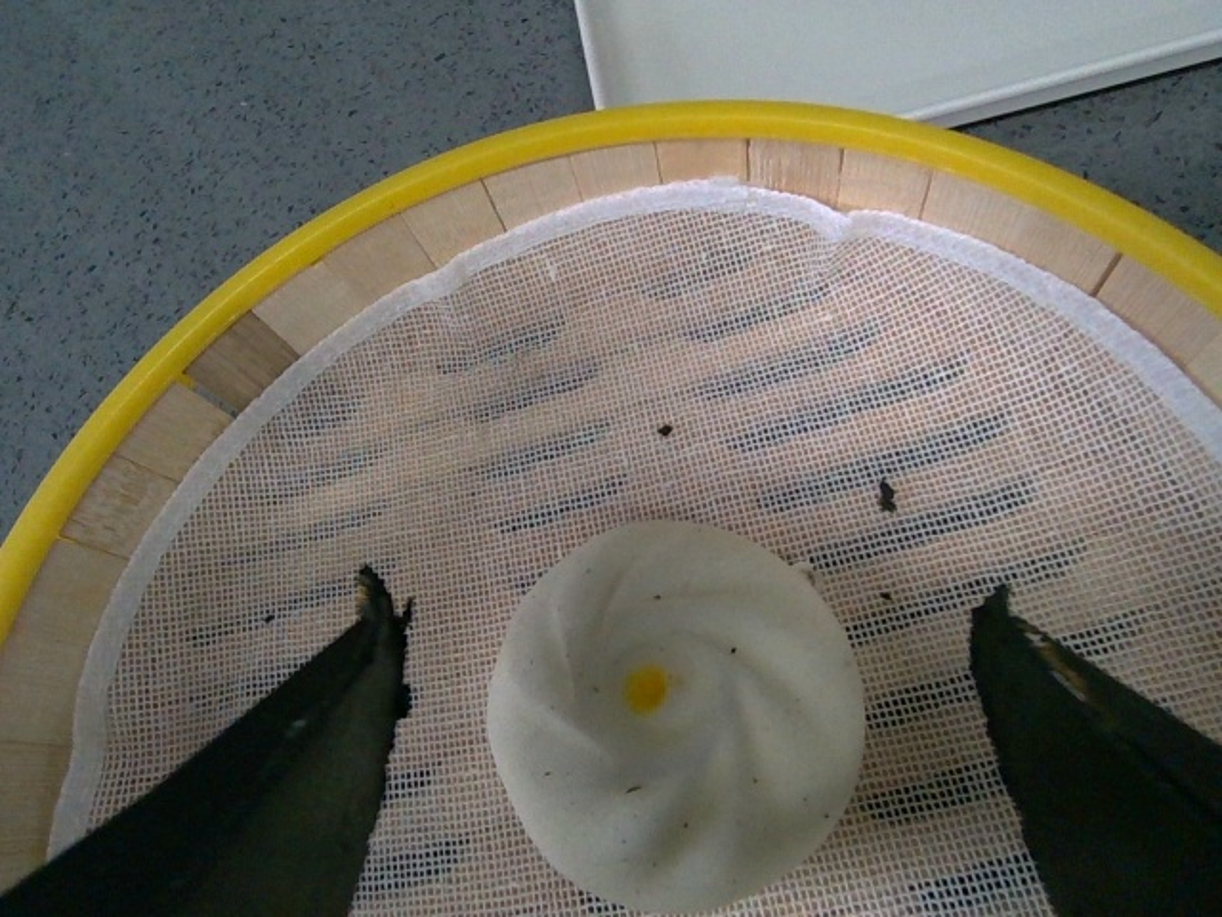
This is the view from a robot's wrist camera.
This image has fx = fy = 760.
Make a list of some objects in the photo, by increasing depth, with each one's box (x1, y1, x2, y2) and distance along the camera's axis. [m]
1. white round bun: [487, 522, 865, 911]; 0.100 m
2. round bamboo steamer: [0, 103, 1222, 888]; 0.132 m
3. white mesh cloth: [53, 183, 1222, 915]; 0.142 m
4. white tray: [577, 0, 1222, 124]; 0.216 m

